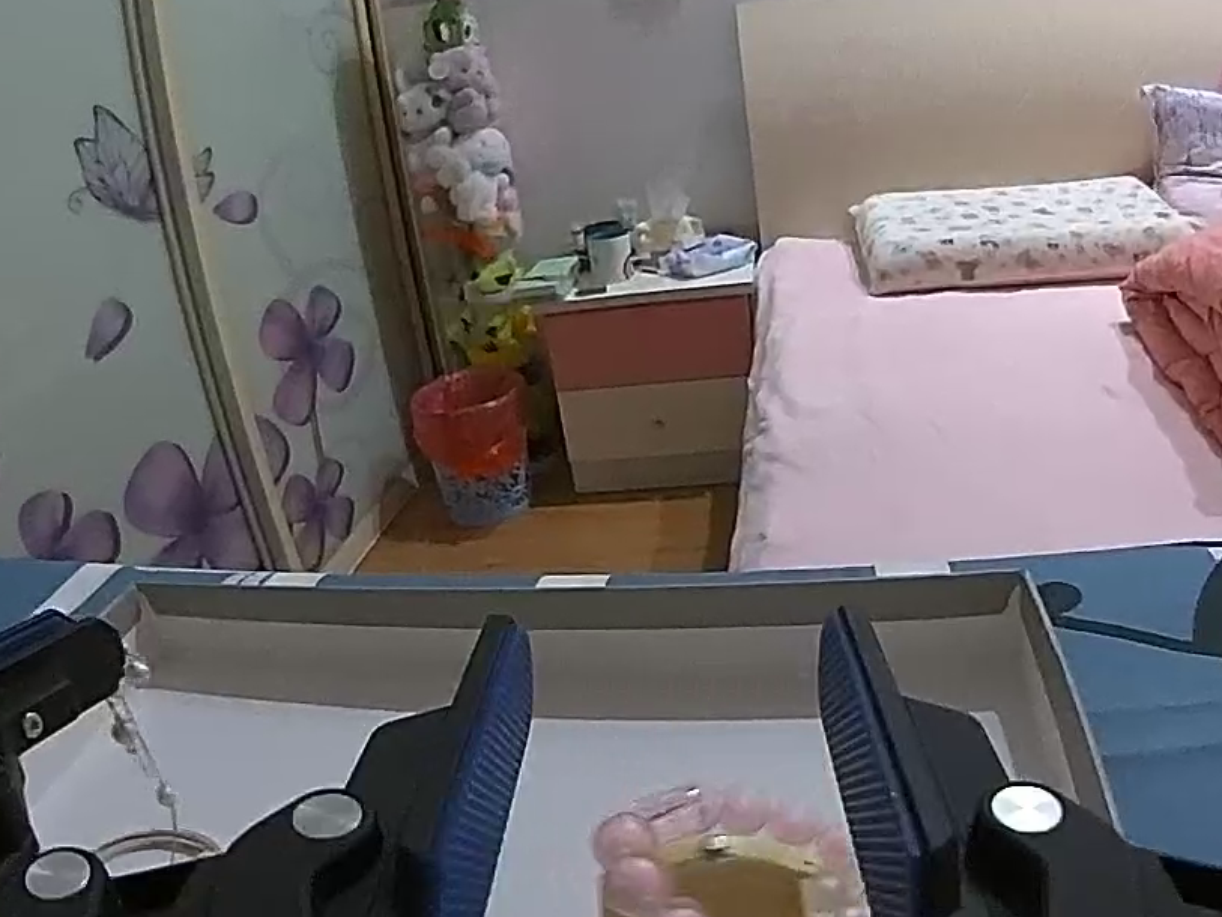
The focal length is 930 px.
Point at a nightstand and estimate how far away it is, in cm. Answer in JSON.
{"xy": [648, 360], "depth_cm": 193.2}
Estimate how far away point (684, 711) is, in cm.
27.7
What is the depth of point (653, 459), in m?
2.010
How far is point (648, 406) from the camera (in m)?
1.966
